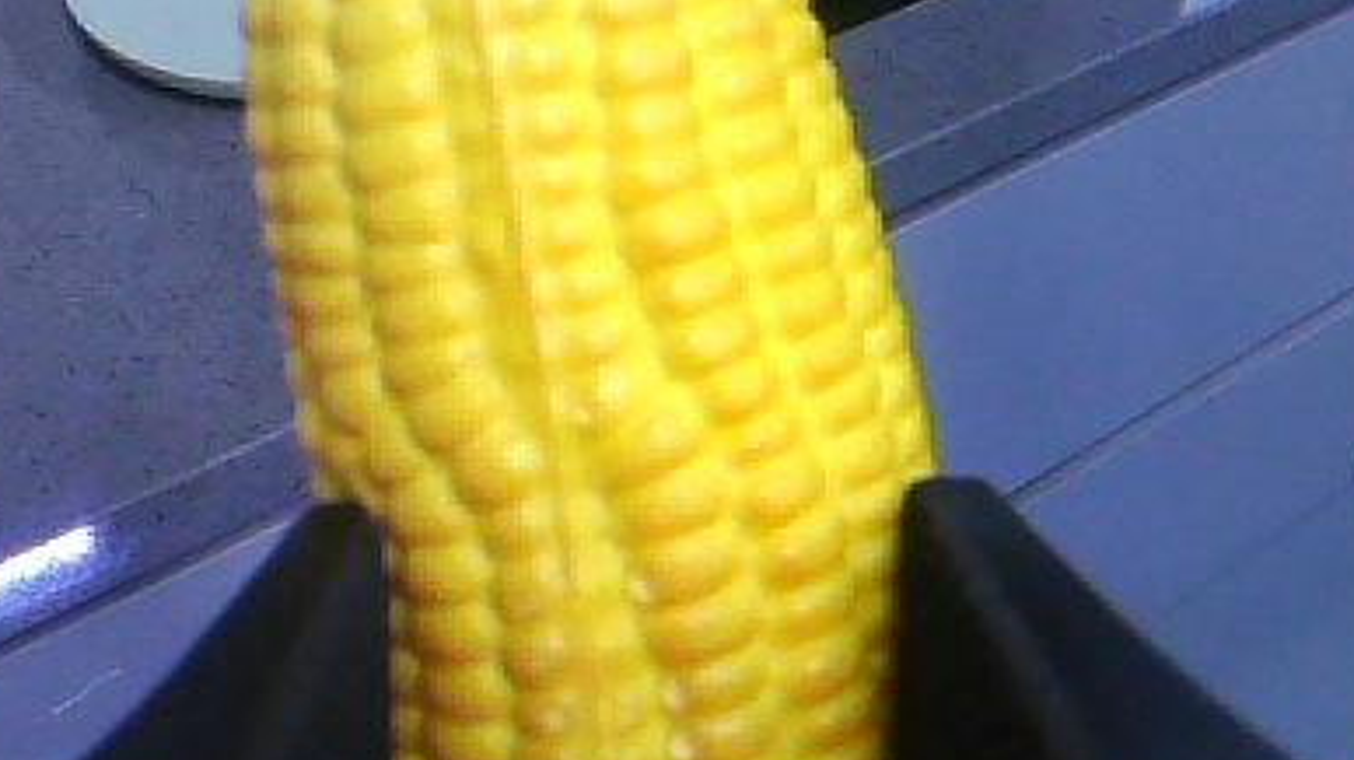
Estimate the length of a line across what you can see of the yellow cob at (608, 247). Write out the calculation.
Real span ≈ 4.2 cm
Edge pixels: (283, 298), (874, 206)
Span in the image = √((874 − 283)² + (298 − 206)²) = 598 px
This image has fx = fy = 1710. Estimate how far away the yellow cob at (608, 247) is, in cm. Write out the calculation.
Depth = focal length × real span ÷ span in the image = 1710 × 4.2 ÷ 598 = 12.0 cm
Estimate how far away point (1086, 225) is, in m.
0.931
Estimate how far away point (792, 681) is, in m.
0.113
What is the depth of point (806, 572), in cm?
11.3
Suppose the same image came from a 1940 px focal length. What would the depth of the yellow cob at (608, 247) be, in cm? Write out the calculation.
Depth = focal length × real span ÷ span in the image = 1940 × 4.2 ÷ 598 = 13.6 cm
